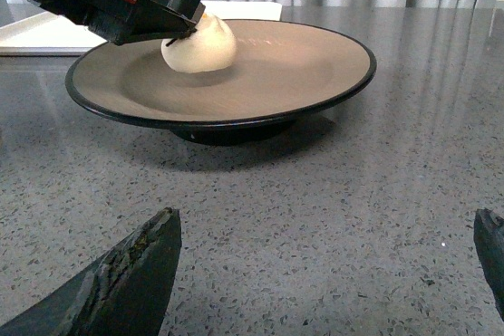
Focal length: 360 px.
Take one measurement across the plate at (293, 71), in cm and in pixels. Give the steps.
Physical size: about 19.7 cm
Edges: (88, 109), (373, 54)
Size in pixels = sqrt((373 - 88)^2 + (109 - 54)^2) = 290 px
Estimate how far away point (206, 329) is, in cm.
13.9
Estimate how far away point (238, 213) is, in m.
0.196
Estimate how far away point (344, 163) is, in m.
0.238
